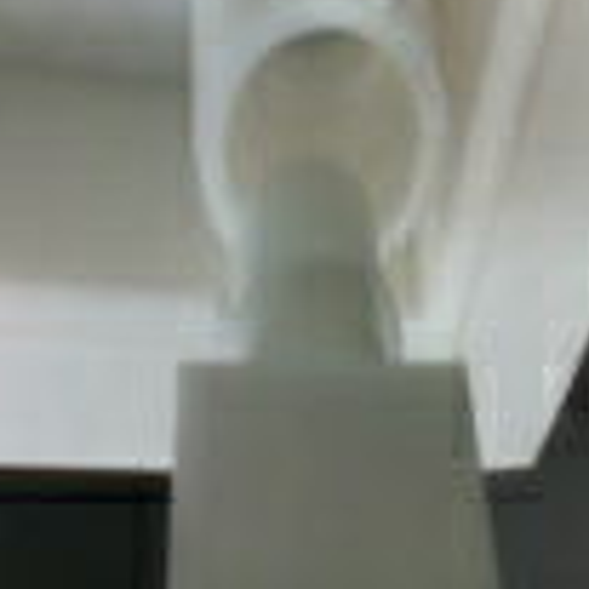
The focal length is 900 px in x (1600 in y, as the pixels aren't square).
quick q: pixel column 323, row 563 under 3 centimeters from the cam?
no
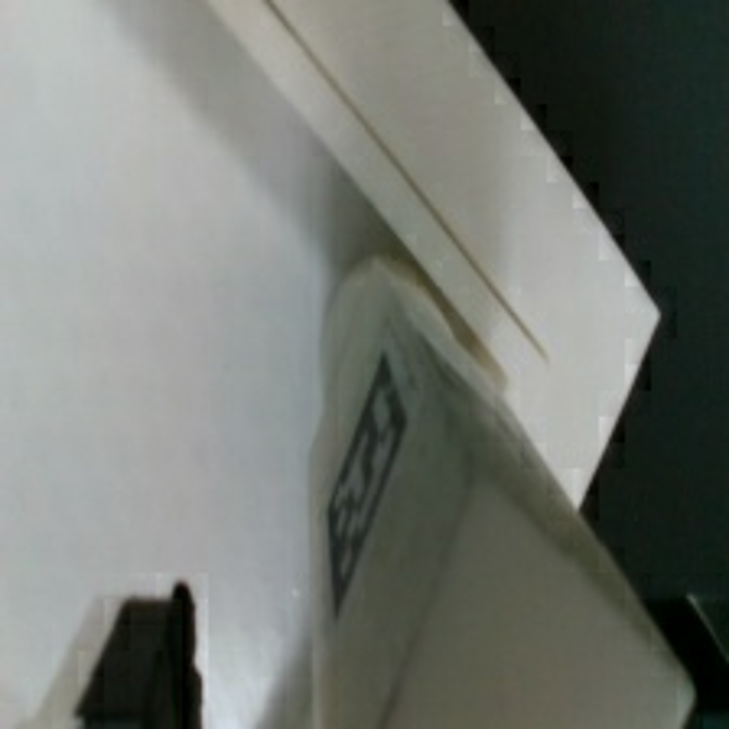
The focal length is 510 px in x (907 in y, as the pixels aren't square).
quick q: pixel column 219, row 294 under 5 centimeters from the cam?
no
